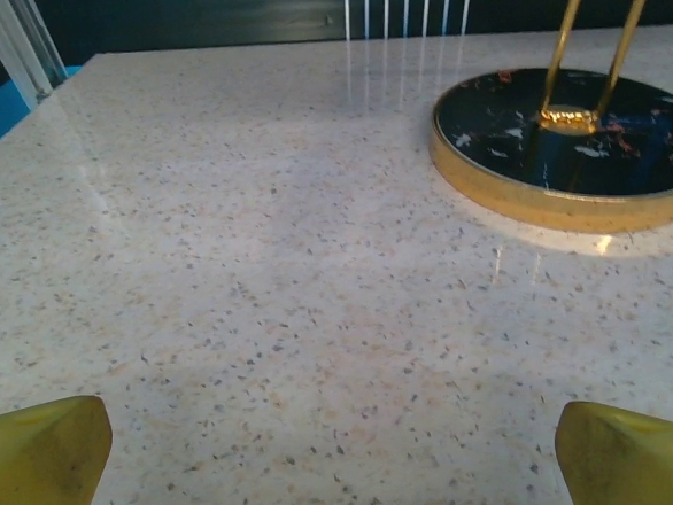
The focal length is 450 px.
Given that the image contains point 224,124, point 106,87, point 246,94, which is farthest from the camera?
point 106,87

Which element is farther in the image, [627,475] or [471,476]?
[471,476]

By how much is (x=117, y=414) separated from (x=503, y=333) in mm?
155

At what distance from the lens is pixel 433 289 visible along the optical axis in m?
0.202

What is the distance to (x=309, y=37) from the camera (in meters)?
0.449

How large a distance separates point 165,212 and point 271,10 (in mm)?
280

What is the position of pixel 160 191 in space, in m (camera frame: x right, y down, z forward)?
(-0.108, -0.037, 0.270)

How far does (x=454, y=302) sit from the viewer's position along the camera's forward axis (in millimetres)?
196

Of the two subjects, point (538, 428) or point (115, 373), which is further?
point (115, 373)

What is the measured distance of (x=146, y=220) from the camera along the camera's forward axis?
0.250m

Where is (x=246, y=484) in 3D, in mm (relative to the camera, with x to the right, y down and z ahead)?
(-30, 77, 145)

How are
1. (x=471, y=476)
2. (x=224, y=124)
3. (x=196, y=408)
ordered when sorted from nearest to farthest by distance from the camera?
(x=471, y=476)
(x=196, y=408)
(x=224, y=124)

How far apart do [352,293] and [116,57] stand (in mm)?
400

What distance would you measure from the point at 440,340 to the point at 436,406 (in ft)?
0.097

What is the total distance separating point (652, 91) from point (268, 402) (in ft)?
0.977

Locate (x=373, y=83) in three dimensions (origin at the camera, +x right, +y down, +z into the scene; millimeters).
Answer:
(30, -137, 366)

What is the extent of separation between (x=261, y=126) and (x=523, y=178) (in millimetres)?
185

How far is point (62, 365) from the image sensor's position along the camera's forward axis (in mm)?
182

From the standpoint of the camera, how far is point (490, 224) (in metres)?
0.232

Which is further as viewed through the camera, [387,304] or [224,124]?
[224,124]

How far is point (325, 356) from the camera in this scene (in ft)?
0.589

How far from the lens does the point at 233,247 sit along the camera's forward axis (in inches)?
9.05

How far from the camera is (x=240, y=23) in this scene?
0.444 metres
